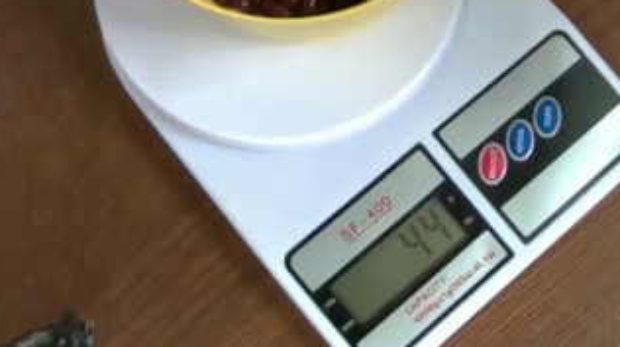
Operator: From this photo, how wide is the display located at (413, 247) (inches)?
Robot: The breadth of the display located at (413, 247) is about 0.7 inches.
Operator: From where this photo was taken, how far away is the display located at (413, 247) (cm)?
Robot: Measured from the camera, the display located at (413, 247) is 23.9 centimeters away.
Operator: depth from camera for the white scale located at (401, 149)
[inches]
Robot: Relative to the camera, the white scale located at (401, 149) sits at a depth of 9.6 inches.
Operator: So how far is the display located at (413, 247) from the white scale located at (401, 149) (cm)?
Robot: The estimated distance from the white scale located at (401, 149) to the display located at (413, 247) is 3.7 centimeters.
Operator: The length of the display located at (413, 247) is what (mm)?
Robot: In real life, the display located at (413, 247) is about 51 millimeters long.
